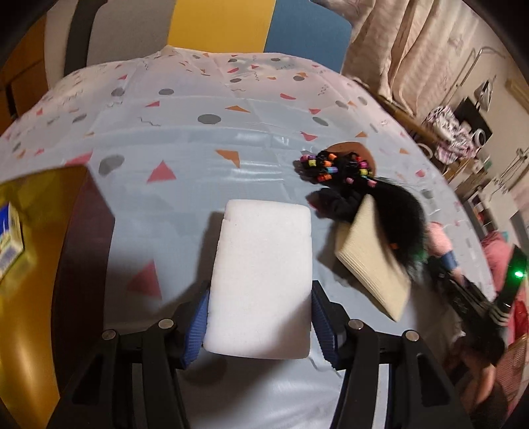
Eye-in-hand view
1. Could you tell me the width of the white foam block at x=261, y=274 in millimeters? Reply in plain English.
That'd be about 56 mm.
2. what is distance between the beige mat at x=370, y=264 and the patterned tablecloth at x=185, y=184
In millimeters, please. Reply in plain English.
The distance is about 168 mm.
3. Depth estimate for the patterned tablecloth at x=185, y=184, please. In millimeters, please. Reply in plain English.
163 mm from the camera.
